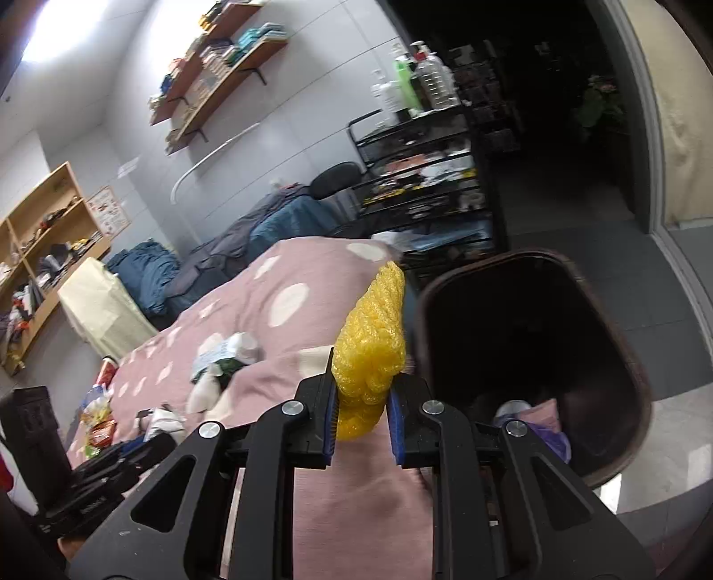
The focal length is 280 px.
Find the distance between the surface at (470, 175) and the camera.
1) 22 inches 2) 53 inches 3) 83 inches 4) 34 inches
1) 22 inches
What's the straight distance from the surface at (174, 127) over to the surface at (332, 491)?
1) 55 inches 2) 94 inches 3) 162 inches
2) 94 inches
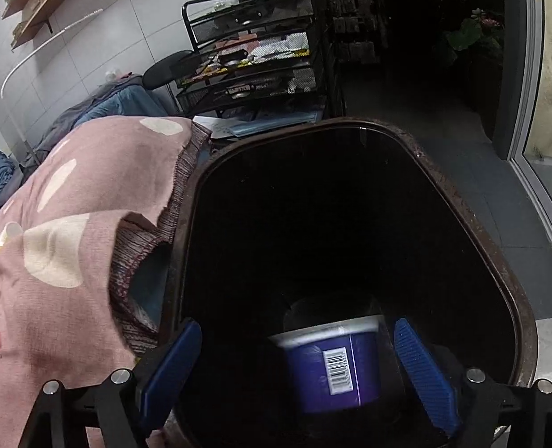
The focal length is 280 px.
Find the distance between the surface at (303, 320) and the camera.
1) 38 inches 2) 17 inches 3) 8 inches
2) 17 inches
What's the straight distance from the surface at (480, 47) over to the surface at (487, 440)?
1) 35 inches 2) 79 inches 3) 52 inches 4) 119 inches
2) 79 inches
